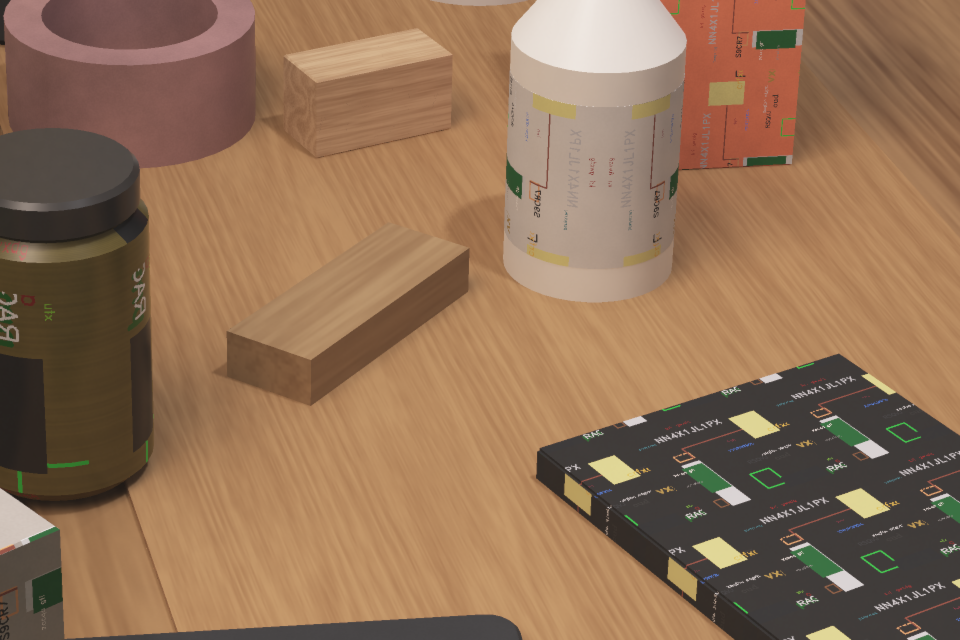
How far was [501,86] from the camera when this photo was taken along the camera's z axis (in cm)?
143.7

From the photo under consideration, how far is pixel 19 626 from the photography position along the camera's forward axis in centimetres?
75.2

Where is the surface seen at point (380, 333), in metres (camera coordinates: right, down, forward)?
(-0.038, 0.005, 1.213)

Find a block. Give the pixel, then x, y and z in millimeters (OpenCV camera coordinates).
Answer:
(367, 92), at (-48, -97, 1364)

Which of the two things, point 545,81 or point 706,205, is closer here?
point 545,81

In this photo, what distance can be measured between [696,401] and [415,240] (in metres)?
0.15

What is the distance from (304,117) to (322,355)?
213 mm

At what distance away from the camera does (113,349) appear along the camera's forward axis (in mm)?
1095

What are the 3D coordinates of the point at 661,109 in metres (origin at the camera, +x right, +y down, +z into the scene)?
(0.070, -0.081, 1.231)

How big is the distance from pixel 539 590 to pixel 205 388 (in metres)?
0.18

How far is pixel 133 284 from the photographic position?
3.585 feet

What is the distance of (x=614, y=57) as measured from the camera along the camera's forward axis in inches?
47.79

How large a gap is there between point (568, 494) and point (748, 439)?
0.233 ft

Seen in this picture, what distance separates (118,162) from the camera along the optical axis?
3.581 feet

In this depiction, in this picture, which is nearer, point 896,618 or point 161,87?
point 896,618

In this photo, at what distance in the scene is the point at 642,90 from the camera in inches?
48.05

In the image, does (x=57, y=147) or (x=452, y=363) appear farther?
(x=452, y=363)

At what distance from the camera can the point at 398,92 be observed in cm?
137.3
